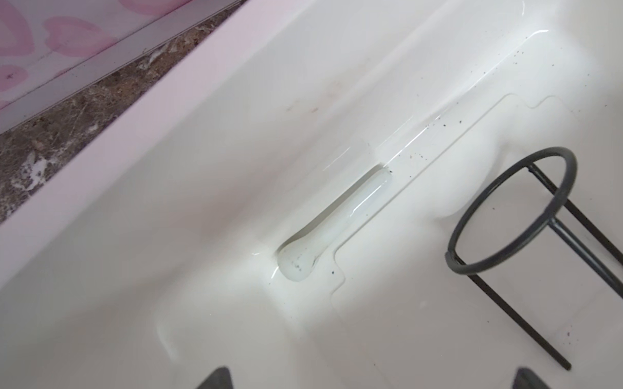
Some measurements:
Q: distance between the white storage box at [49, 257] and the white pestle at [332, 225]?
16 cm

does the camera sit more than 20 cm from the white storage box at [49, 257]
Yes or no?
No

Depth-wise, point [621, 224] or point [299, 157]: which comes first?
Point [299, 157]

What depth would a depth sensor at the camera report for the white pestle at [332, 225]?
25 cm

